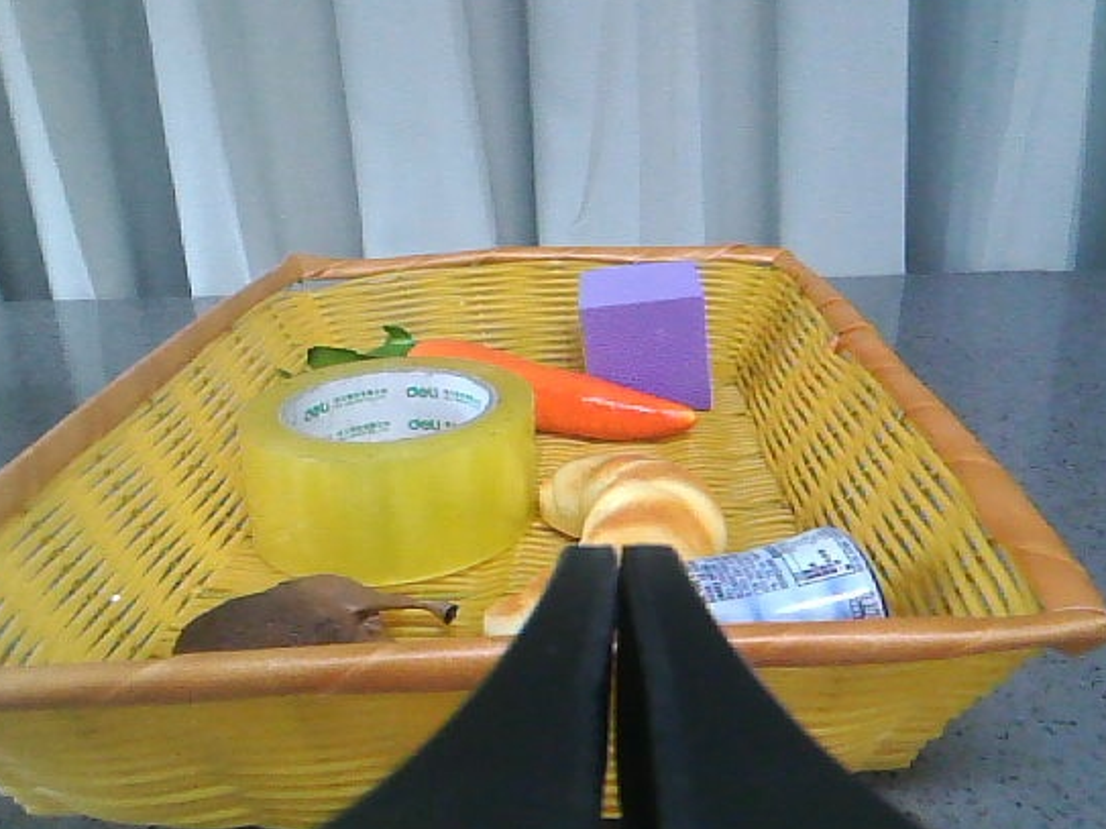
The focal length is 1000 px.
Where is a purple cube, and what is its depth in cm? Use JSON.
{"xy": [648, 330], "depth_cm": 46.8}
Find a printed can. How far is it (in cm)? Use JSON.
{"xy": [797, 577], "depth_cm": 26.1}
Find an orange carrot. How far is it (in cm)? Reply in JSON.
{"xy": [563, 392], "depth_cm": 45.8}
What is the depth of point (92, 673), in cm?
19.5
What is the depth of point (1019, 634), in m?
0.206
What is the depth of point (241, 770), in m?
0.223
